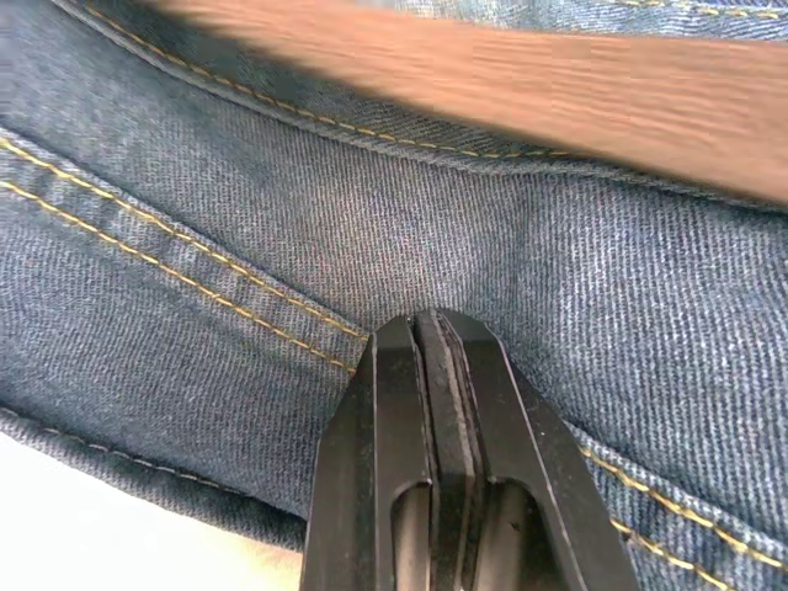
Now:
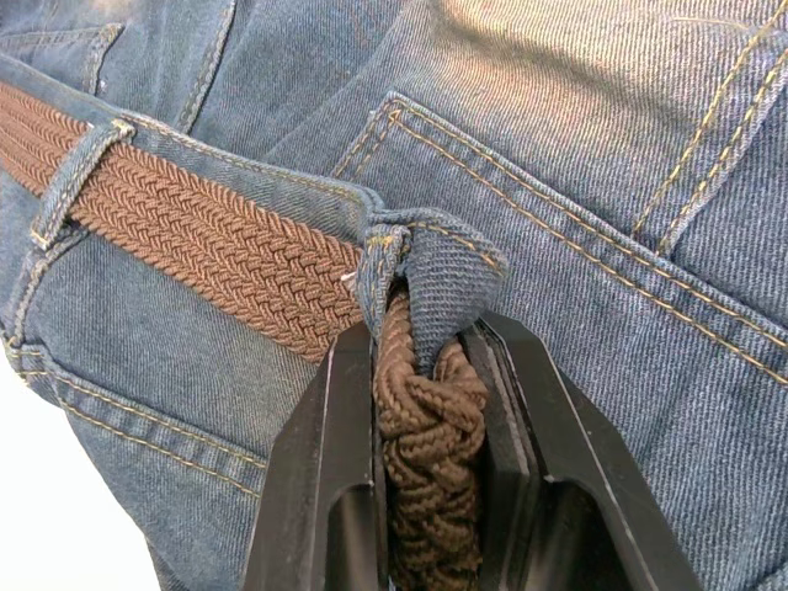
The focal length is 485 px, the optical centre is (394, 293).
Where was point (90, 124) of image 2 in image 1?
out of view
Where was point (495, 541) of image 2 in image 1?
on the gripper
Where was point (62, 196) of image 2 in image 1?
out of view
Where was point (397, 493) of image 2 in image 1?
on the gripper
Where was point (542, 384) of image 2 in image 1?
on the gripper
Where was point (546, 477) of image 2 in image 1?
on the gripper
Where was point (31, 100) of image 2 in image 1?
out of view
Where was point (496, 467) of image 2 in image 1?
on the gripper
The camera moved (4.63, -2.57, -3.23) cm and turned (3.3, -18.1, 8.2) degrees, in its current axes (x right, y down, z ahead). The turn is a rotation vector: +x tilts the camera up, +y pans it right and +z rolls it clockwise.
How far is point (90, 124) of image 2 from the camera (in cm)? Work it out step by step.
Same point in image 1: out of view, so can't triangulate
Depth ≈ 14.3 cm
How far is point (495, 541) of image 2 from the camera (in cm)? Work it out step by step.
Same point in image 1: it moves with the camera, so can't triangulate
Depth ≈ 6.1 cm
